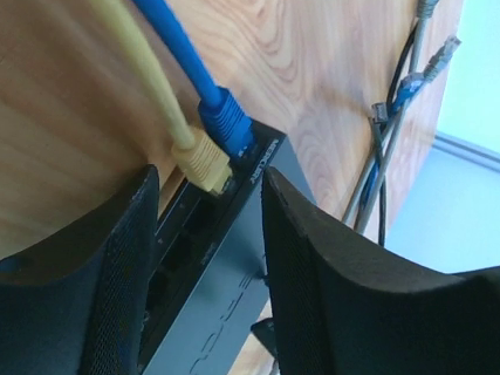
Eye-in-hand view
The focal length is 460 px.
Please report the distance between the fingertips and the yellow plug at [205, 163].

Looks like 0.011 m.

